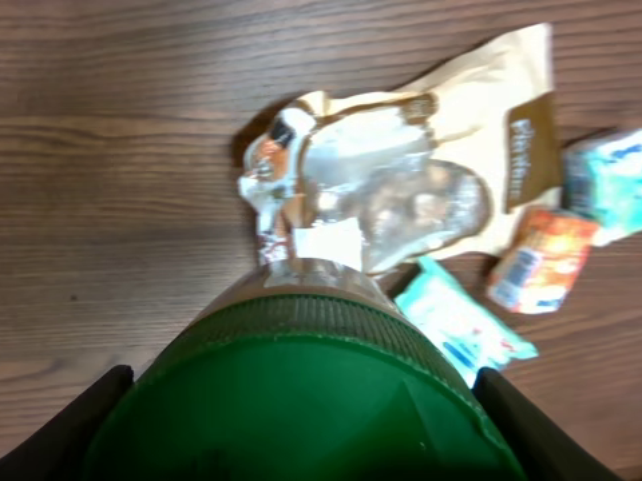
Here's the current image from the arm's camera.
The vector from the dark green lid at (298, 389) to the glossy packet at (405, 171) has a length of 23.0 centimeters.
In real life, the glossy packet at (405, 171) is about 20.5 centimeters long.
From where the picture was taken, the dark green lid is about 6.3 centimeters away.
